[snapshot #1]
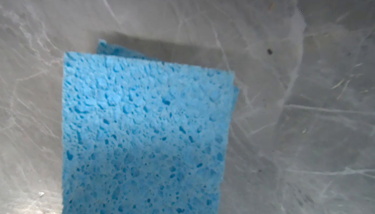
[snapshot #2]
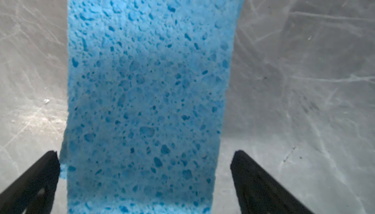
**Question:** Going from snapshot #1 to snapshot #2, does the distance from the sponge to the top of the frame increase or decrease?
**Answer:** decrease

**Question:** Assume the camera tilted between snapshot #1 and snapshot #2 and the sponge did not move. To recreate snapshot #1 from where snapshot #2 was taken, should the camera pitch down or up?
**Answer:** up

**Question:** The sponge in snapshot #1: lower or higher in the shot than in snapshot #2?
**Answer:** lower

